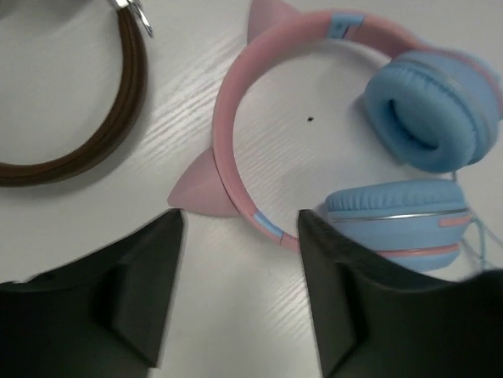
(1) Can you say whether moving the gripper left would take it away from the pink headband at x=210, y=189? (yes/no)
Solution: no
(2) Quick one: in the image, is the headphones at x=437, y=102 down or up from the pink headband at x=210, y=189?
Solution: up
(3) are your jaws right of the headphones at x=437, y=102? (yes/no)
Solution: no
